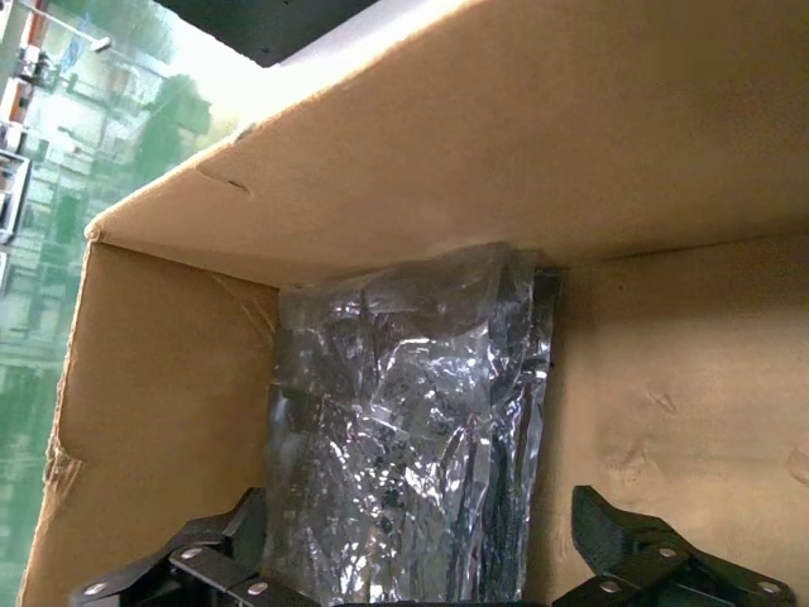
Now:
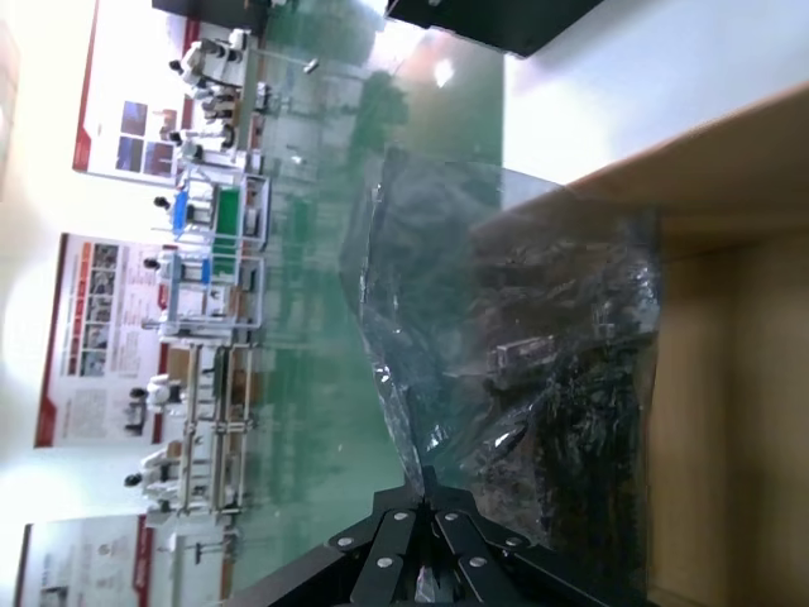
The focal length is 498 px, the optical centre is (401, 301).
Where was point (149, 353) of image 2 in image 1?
out of view
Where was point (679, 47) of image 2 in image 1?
hidden
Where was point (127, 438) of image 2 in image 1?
out of view
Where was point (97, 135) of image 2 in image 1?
out of view
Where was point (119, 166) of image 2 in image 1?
out of view
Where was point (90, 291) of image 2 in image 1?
out of view
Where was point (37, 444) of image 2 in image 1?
out of view
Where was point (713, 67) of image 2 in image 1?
hidden
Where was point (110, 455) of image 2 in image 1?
out of view
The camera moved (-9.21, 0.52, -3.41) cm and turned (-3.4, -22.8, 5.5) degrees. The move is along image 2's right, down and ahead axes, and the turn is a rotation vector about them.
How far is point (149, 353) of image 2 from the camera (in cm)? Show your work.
Same point in image 1: out of view, so can't triangulate
Depth ≈ 660.2 cm
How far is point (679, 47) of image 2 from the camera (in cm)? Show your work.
Same point in image 1: hidden, so can't triangulate
Depth ≈ 38.7 cm
